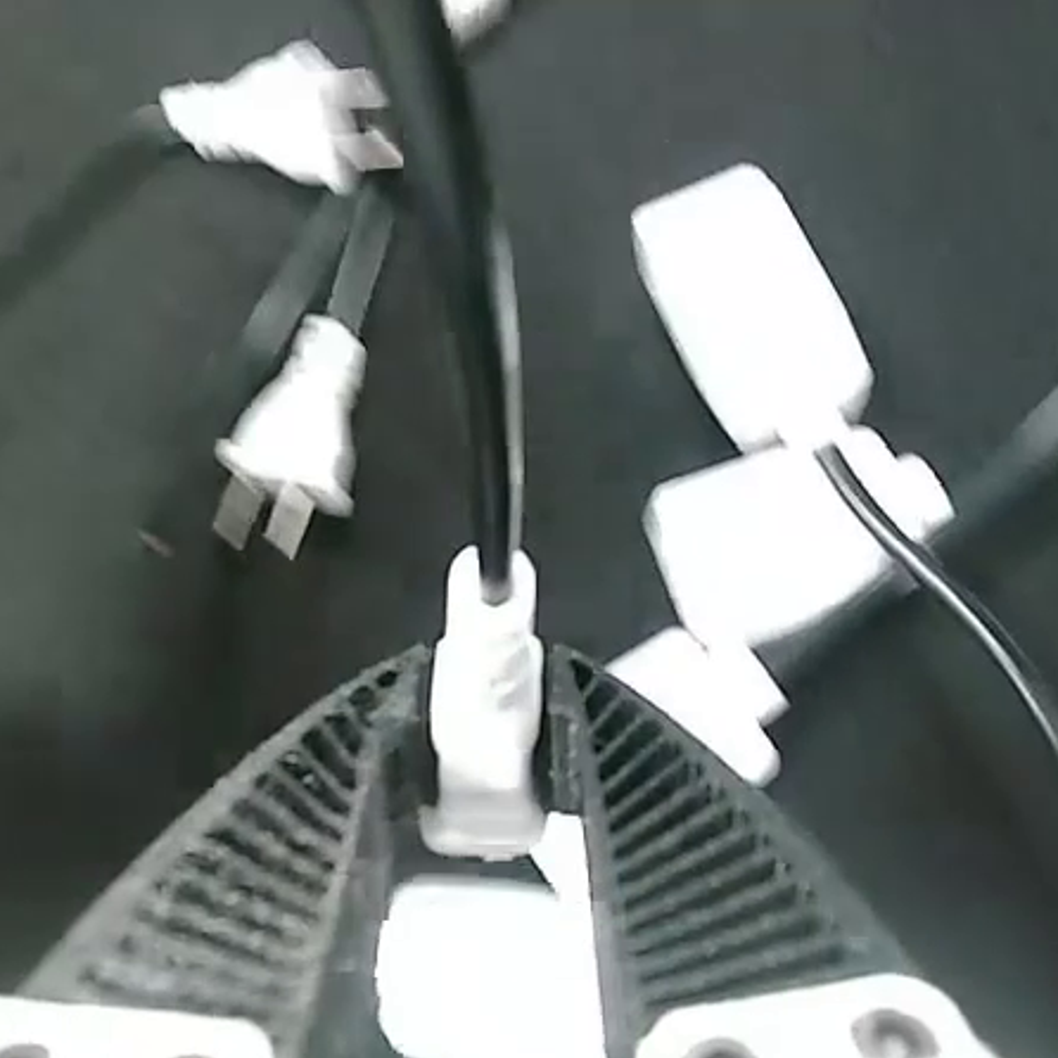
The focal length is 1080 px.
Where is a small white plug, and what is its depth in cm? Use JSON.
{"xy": [489, 655], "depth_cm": 12.0}
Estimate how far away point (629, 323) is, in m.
0.246
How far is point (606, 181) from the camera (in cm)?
25.4
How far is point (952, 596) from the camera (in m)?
0.221
